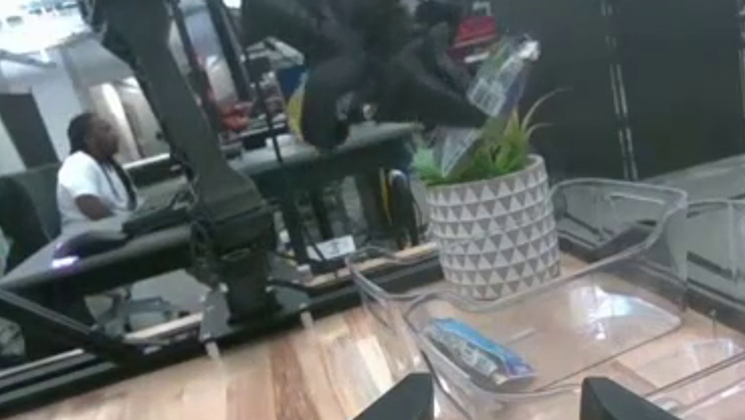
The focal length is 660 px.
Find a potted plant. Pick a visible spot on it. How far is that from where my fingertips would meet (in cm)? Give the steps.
Where the fingertips would meet: at (507, 396), depth ≈ 10.9 cm
Potted plant: at (491, 219), depth ≈ 66.4 cm
Ahead = object depth − fingertip depth = 66.4 − 10.9 = 55.5 cm
Right of the fingertips ≈ 3.7 cm
Down from the fingertips ≈ -8.4 cm
Distance = √(ahead² + right² + down²) = √(55.5² + 3.7² + (-8.4)²) = 56.3 cm
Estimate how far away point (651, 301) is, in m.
0.593
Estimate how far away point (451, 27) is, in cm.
52.7
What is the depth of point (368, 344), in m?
0.661
